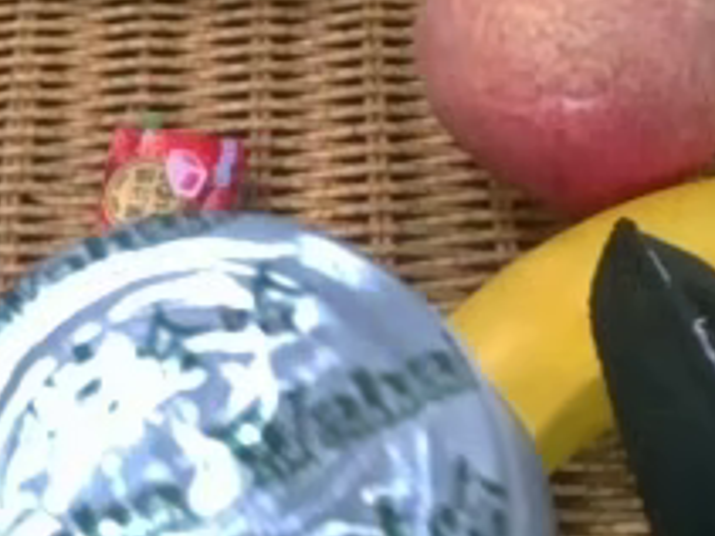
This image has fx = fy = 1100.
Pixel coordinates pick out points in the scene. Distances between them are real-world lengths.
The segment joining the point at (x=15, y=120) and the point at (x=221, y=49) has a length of 54 millimeters.
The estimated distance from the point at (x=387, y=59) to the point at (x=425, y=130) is 22 millimeters.
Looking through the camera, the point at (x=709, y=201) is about 213 millimeters away.
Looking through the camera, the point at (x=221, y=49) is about 275 millimeters away.
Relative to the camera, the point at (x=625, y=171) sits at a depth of 221 millimeters.
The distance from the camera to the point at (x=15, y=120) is 267 millimeters.
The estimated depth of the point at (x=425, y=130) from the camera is 268 millimeters.
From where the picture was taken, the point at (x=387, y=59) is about 276 millimeters away.
